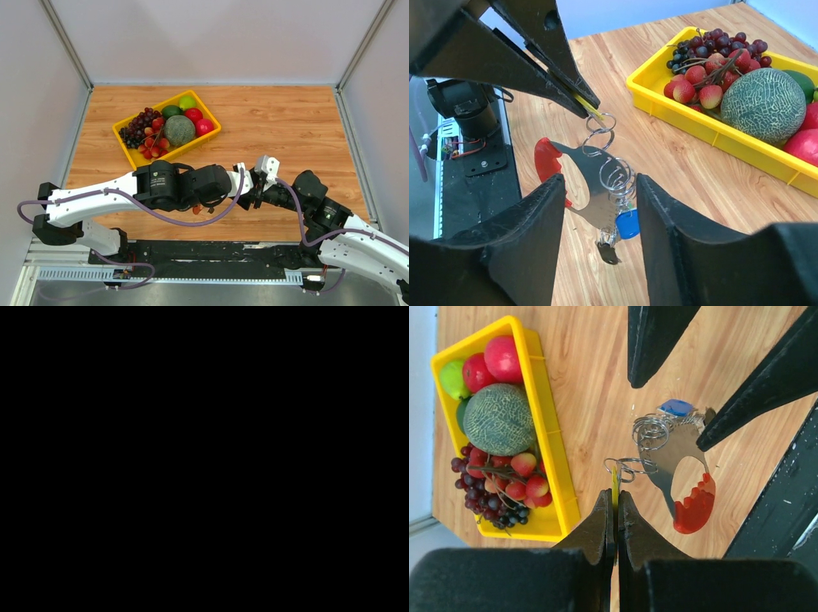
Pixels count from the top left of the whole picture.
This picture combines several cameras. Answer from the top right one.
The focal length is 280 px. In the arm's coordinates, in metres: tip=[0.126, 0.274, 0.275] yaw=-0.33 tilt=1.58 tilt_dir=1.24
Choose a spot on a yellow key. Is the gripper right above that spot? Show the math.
Yellow key: pixel (590, 107)
Where the gripper would land: (602, 297)
Offset right in the picture ~ 0.000 m
Offset up in the picture ~ 0.041 m
Picture right, in the arm's axes = (cos(yaw), sin(yaw)) = (cos(-0.33), sin(-0.33)) = (0.946, -0.324)
Picture up, in the arm's axes = (-sin(yaw), cos(yaw)) = (0.324, 0.946)
Move = offset right * picture right + offset up * picture up = 0.000 * (0.946, -0.324) + 0.041 * (0.324, 0.946) = (0.013, 0.039) m
Target = tip + move = (0.126, 0.274) + (0.013, 0.039) = (0.139, 0.313) m
Distance to move = sqrt(0.013**2 + 0.039**2) = 0.041 m
Lined up (within 0.02 m)? 0.041 >= 0.02, so no
